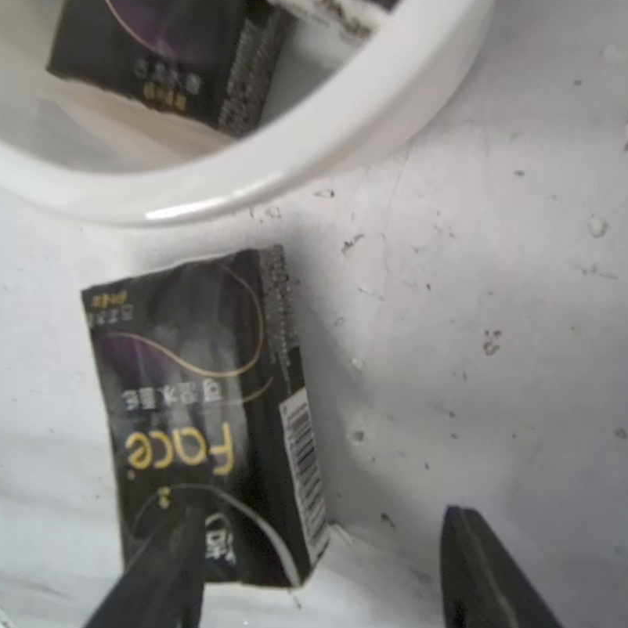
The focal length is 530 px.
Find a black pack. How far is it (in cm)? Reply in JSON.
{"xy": [194, 328], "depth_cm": 10.8}
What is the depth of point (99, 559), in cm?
14.7
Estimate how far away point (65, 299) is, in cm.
15.2
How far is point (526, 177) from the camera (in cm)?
10.8
